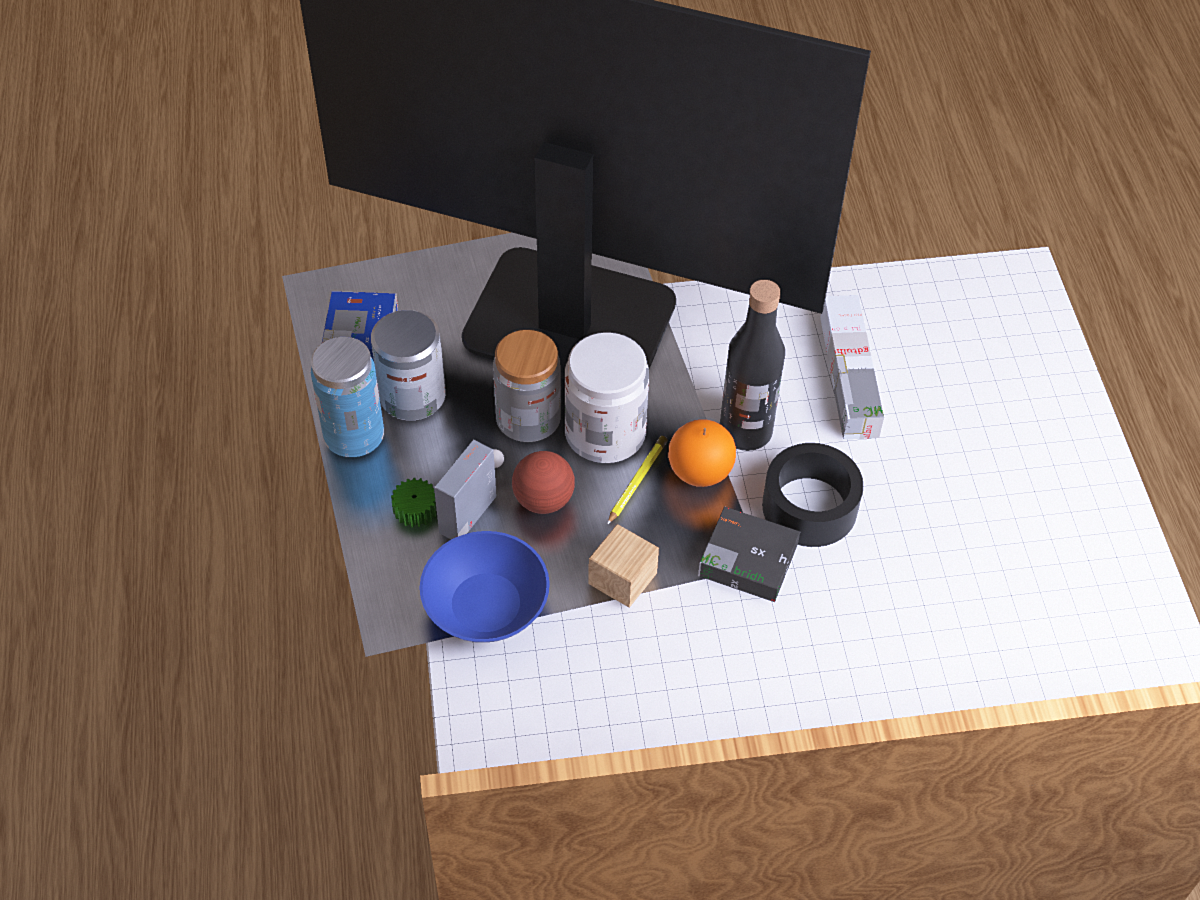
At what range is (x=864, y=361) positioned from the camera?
190.1 centimetres

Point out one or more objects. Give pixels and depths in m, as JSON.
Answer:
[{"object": "block", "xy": [623, 565], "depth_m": 1.722}, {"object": "box", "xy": [465, 490], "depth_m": 1.744}]

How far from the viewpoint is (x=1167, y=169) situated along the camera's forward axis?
11.106 ft

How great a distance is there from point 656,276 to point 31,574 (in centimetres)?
123.7

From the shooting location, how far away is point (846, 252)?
3.24 m

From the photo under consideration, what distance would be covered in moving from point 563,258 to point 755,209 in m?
0.23

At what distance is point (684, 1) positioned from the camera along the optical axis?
144.45 inches

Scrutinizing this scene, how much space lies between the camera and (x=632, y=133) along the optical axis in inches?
67.23

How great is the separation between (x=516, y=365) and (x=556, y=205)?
174 millimetres

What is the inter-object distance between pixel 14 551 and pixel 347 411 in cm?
126.4

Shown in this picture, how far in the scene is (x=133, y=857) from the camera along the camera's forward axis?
98.58 inches

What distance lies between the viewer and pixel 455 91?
1744 mm

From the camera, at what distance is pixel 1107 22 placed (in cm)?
364.7

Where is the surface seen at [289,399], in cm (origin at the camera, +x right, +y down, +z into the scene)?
(-55.1, -9.0, 301.2)

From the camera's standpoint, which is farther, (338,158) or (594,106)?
(338,158)

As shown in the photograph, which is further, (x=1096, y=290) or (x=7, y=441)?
(x=1096, y=290)

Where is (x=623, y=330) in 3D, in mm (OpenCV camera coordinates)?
(27, -138, 1961)

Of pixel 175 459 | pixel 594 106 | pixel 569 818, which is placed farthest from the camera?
pixel 175 459
